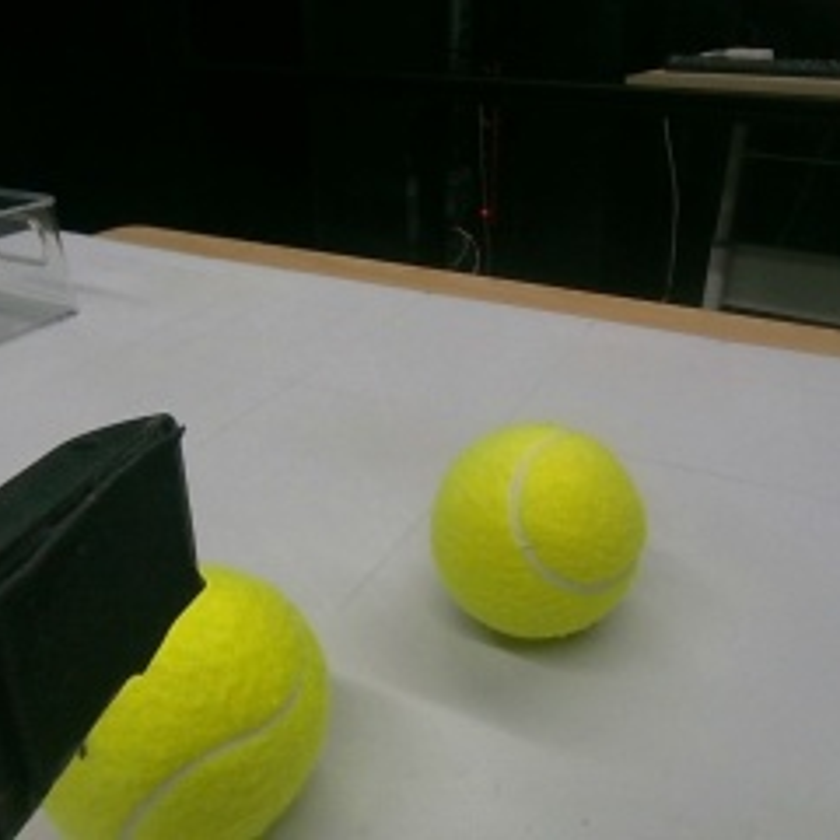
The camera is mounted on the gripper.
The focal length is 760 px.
### Looking at the tennis ball located at (x=540, y=509), how wide is it?
(A) 15 centimeters (B) 10 centimeters (C) 6 centimeters (D) 4 centimeters
(C)

### i need the depth for the tennis ball located at (x=540, y=509)
(A) 13 centimeters (B) 21 centimeters (C) 8 centimeters (D) 34 centimeters
(B)

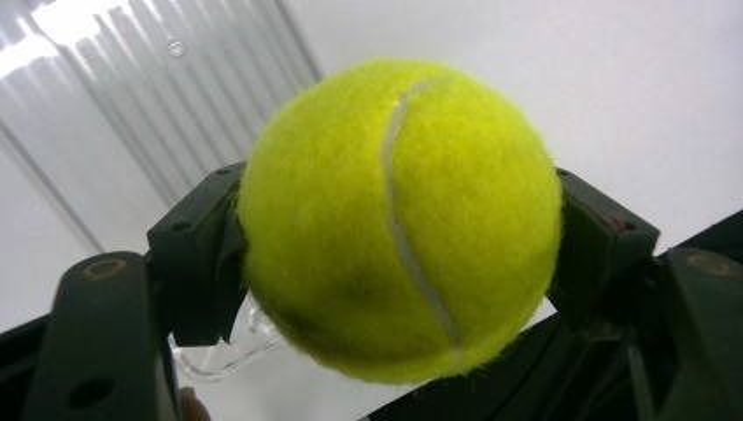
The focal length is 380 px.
### i need the depth for the tennis ball located at (x=398, y=202)
(A) 3 centimeters (B) 6 centimeters
(B)

